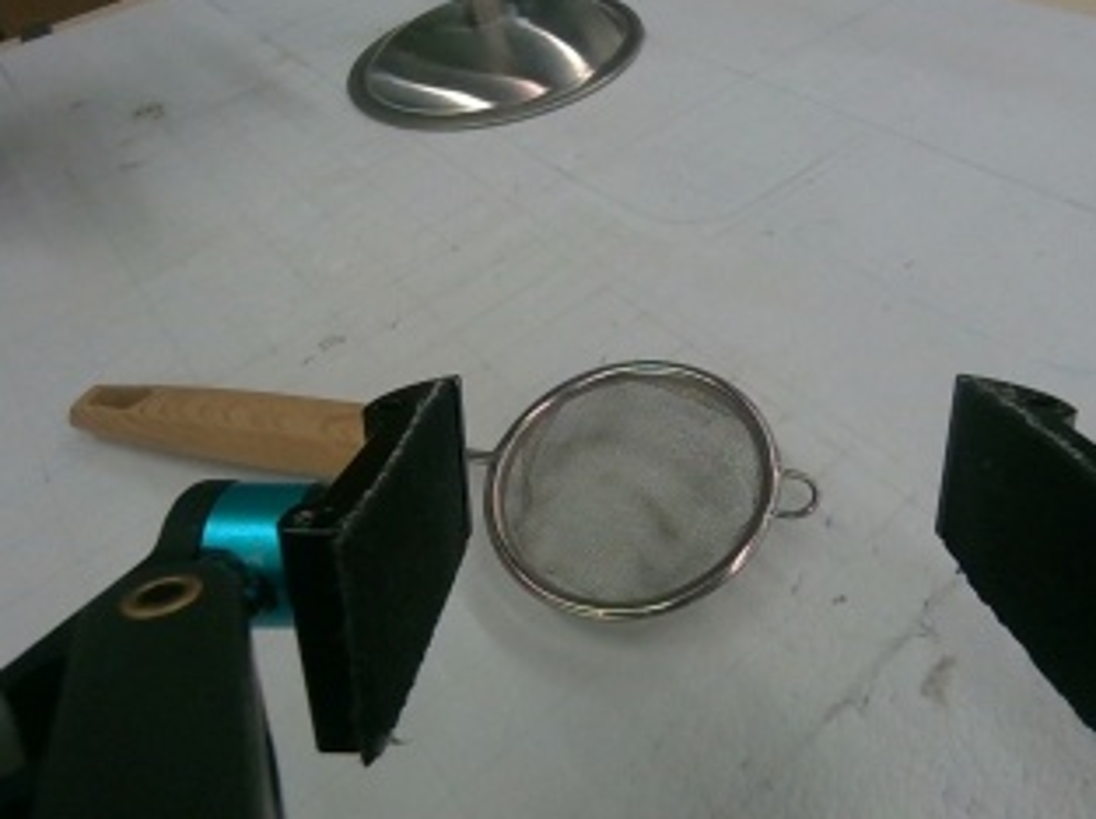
Split the photo with one vertical cut so the small strainer @ (635, 470) and the wooden handle @ (295, 435) land in different parts: is the wooden handle @ (295, 435) in the left or right part?
(A) right (B) left
Answer: B
If someone looked at this image through the back of the sheet, on which side of the small strainer @ (635, 470) would they see the wooden handle @ (295, 435), left or right?
(A) left (B) right
Answer: B
